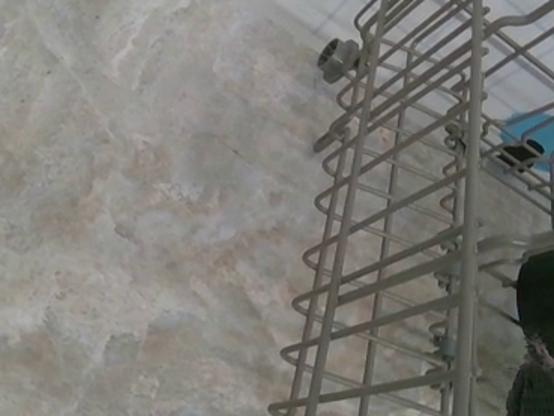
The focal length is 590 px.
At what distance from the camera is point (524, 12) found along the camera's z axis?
465mm

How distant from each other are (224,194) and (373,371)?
5.71 inches

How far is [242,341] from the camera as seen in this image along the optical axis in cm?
33.9

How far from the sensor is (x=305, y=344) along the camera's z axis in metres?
0.347

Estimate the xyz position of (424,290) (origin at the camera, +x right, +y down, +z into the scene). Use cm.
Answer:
(10.1, 5.7, 42.2)

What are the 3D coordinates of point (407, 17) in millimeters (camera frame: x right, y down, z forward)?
(102, -151, 471)

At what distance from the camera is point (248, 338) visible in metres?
0.342

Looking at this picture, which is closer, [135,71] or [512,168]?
[135,71]

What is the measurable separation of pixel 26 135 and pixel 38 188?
3.2 cm

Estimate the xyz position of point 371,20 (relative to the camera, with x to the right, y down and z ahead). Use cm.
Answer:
(6.8, -13.7, 43.3)

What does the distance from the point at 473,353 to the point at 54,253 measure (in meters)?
0.204

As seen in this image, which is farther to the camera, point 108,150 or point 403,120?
point 403,120

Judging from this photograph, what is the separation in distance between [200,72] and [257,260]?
5.38 inches

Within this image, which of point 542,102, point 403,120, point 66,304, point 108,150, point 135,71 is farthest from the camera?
point 542,102

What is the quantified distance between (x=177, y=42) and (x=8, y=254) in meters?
0.193

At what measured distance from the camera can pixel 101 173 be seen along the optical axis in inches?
12.95

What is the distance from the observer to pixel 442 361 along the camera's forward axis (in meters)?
0.393

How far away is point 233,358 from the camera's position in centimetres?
33.1

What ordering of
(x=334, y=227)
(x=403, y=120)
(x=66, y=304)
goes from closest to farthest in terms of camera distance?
(x=66, y=304) → (x=334, y=227) → (x=403, y=120)

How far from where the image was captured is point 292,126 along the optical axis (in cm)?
43.1

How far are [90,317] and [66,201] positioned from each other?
0.064 metres

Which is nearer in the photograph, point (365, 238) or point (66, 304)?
point (66, 304)

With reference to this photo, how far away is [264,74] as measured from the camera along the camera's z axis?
0.437 m
